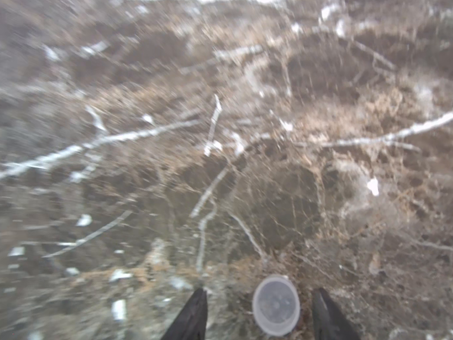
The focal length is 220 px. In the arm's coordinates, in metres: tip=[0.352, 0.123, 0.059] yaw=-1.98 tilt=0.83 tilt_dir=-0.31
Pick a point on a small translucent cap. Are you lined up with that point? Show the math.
Small translucent cap: at (275, 304)
Spot straight below the gripper: (265, 272)
Error right in the picture ~ 0.007 m
Error up in the picture ~ -0.017 m
Picture right, in the arm's axes = (cos(yaw), sin(yaw)) = (cos(-1.98), sin(-1.98)) = (-0.398, -0.917)
Picture up, in the arm's axes = (-sin(yaw), cos(yaw)) = (0.917, -0.398)
Move = error right * picture right + error up * picture up = 0.007 * (-0.398, -0.917) + (-0.017) * (0.917, -0.398) = (-0.018, 0.000) m
New position = tip + move = (0.352, 0.123) + (-0.018, 0.000) = (0.334, 0.123) m
Distance to move = sqrt((-0.018)**2 + 0.000**2) = 0.018 m
Lined up (within 0.02 m)? 0.018 < 0.02, so yes
